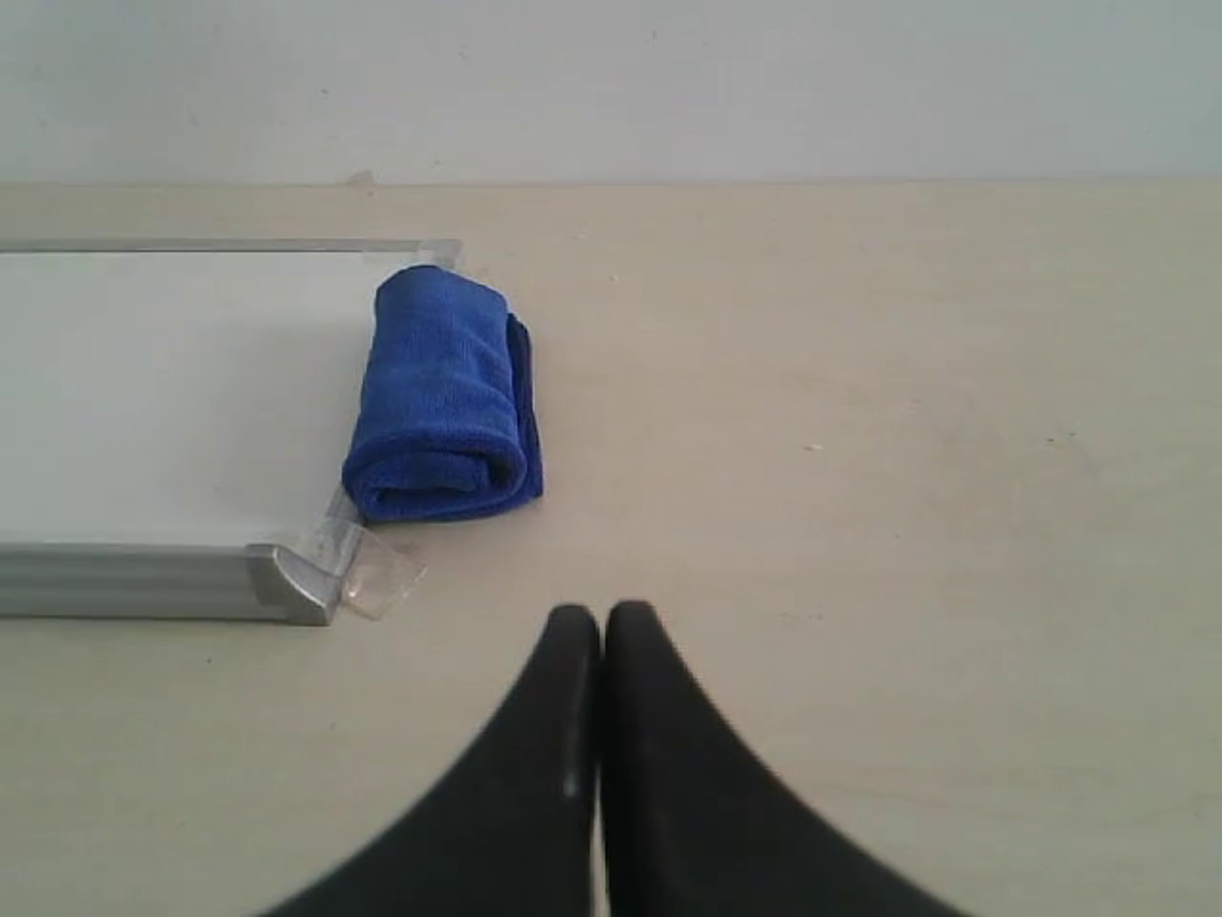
**Question:** Width across the plush blue cloth, please.
**Answer:** 7.7 cm

**Question:** i need the depth for the plush blue cloth
**Answer:** 36.8 cm

